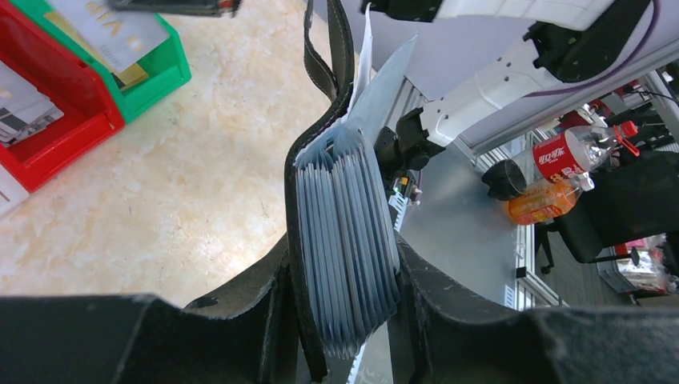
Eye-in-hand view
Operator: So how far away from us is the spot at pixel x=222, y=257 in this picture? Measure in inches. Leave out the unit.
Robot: 17.7
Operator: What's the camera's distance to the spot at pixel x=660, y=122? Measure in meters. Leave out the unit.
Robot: 0.930
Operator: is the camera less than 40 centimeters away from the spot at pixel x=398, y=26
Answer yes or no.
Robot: no
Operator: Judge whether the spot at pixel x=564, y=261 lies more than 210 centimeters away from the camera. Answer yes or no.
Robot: yes
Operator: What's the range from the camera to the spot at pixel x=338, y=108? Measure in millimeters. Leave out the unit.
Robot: 116
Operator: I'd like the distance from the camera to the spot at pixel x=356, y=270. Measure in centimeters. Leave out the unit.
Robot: 9.6
